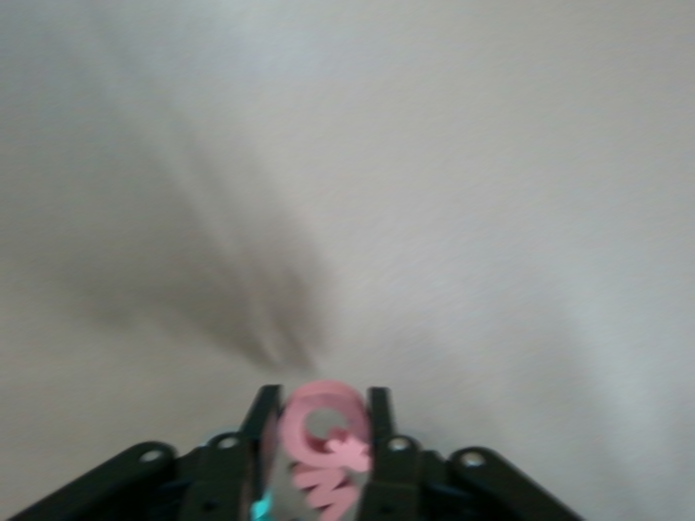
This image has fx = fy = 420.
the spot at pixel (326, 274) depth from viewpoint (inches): 7.8
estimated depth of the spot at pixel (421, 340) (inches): 8.3
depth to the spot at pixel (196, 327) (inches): 7.7
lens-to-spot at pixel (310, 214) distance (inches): 7.5
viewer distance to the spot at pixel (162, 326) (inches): 7.6
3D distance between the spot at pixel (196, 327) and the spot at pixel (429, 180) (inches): 5.0
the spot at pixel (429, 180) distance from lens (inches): 7.7
